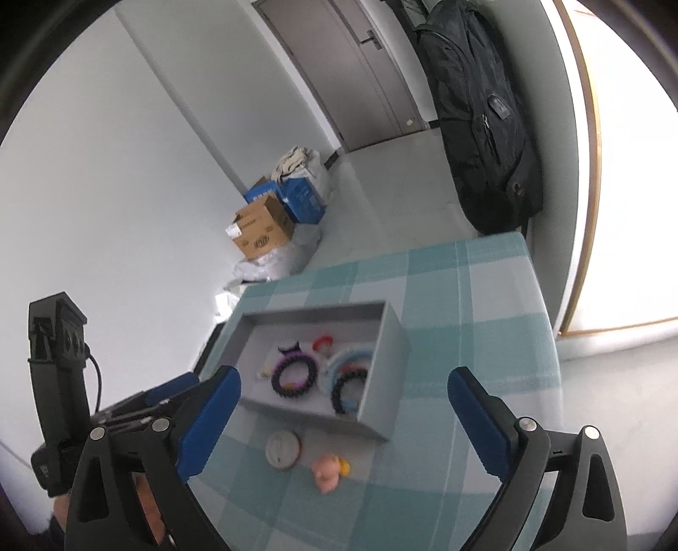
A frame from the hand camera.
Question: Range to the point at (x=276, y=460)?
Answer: approximately 20.6 cm

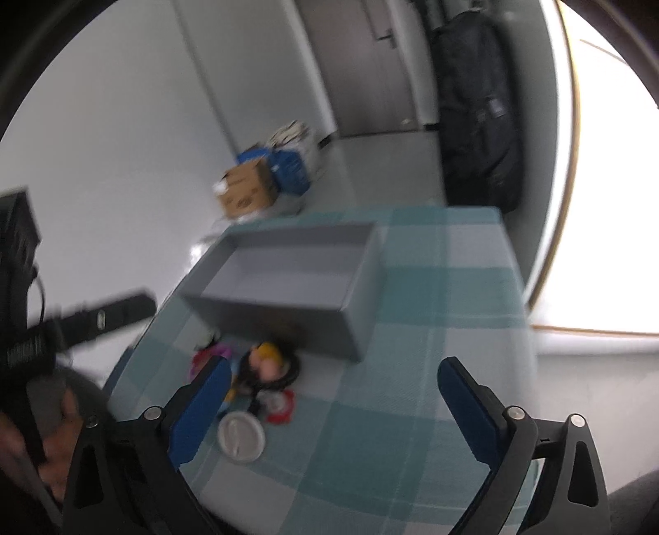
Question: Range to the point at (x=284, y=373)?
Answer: approximately 19.2 cm

